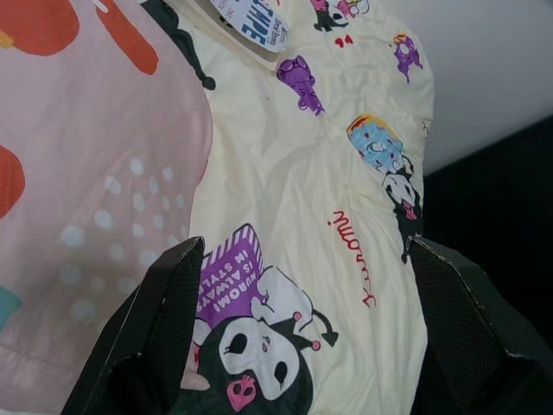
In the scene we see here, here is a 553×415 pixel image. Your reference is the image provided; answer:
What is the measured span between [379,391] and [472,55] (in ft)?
2.664

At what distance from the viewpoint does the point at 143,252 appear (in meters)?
0.237

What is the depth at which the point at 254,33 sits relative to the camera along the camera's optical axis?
1.704ft

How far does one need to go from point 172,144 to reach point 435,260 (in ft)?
0.767

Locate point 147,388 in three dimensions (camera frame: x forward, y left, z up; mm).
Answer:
(70, 27, -38)

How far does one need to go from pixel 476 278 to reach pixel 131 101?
23.9 cm

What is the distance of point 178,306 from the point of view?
8.6 cm

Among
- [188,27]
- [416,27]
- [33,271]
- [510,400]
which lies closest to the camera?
[510,400]

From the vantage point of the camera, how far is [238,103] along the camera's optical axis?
45.2 centimetres

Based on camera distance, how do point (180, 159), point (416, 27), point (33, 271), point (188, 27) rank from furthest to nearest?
1. point (416, 27)
2. point (188, 27)
3. point (180, 159)
4. point (33, 271)

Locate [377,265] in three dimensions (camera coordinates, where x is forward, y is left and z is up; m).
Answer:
(0.521, -0.148, -0.094)

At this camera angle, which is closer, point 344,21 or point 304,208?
point 304,208

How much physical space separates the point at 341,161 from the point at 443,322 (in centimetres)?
48.8

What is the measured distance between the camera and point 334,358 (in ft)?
1.355

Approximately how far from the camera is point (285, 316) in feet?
1.227

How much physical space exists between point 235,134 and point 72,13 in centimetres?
23.0

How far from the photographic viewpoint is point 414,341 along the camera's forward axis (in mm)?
563

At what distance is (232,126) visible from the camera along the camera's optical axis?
1.398 feet

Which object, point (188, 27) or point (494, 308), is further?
point (188, 27)

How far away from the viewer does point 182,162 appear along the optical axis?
29.4 centimetres

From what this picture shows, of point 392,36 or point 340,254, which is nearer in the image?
point 340,254

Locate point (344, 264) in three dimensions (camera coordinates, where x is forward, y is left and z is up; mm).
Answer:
(472, -90, -84)

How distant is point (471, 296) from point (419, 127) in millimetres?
757
